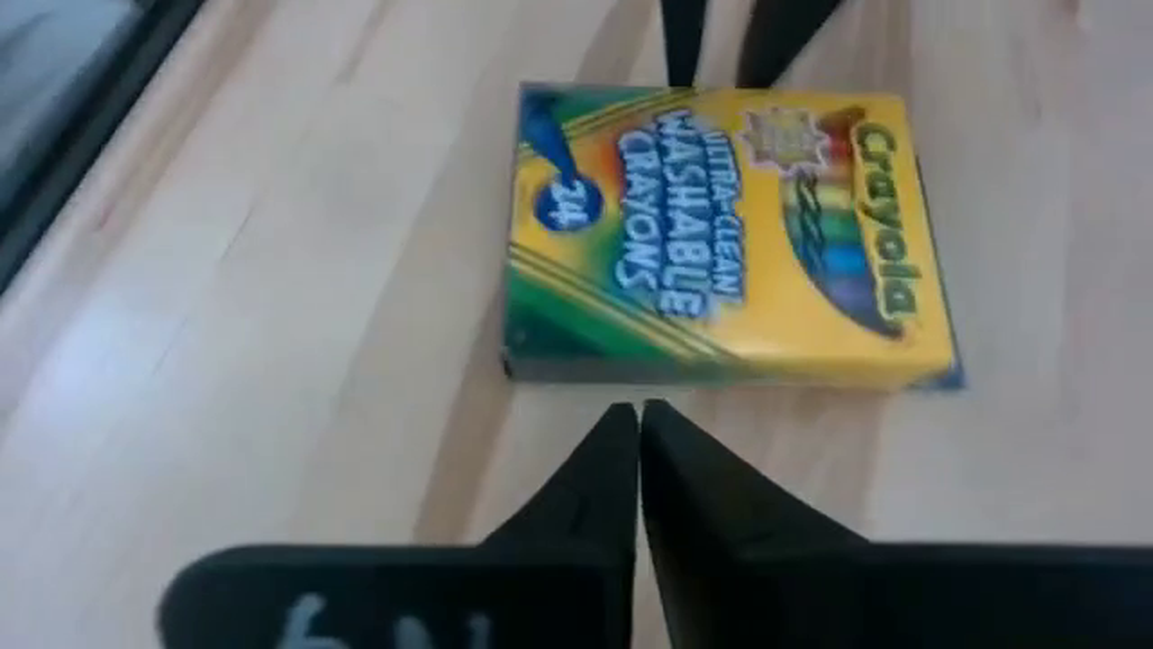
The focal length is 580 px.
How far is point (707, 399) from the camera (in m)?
0.139
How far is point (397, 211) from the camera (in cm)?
15.4
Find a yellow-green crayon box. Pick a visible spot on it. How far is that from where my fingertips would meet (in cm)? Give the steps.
Where the fingertips would meet: at (641, 425), depth: about 10.9 cm
Yellow-green crayon box: at (723, 258), depth: about 12.5 cm
Forward = object depth - fingertip depth = 12.5 - 10.9 = 1.6 cm
Right of the fingertips: about 1.9 cm
Down from the fingertips: about -3.3 cm
Total distance = sqrt(forward^2 + right^2 + down^2) = sqrt(1.6^2 + 1.9^2 + (-3.3)^2) = 4.1 cm
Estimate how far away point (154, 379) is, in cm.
14.0
